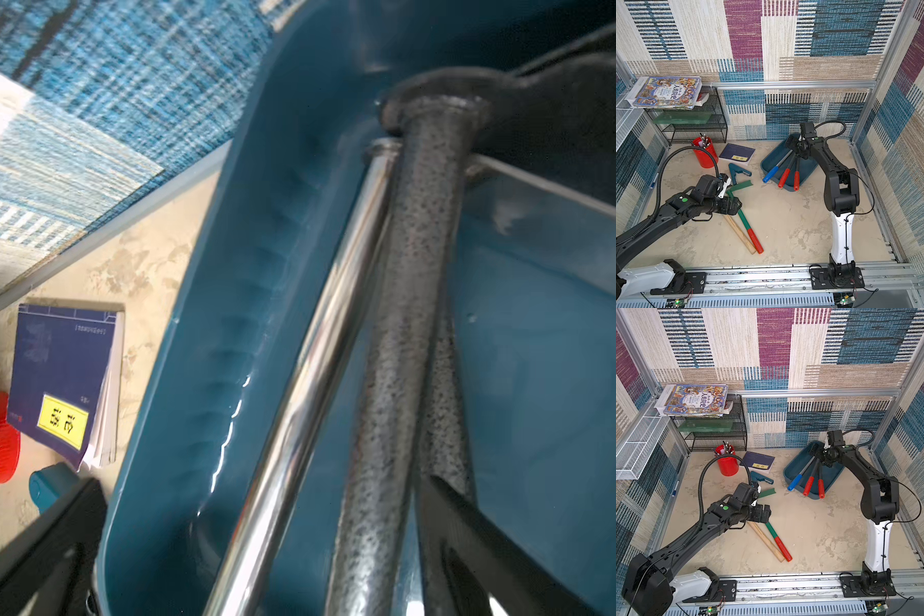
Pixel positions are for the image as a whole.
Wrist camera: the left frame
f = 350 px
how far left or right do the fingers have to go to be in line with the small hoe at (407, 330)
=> 4.7 cm to the right
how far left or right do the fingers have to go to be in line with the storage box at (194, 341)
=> 3.9 cm to the left
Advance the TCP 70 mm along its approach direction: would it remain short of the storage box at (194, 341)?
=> yes
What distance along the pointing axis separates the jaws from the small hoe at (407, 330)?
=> 3.5 cm
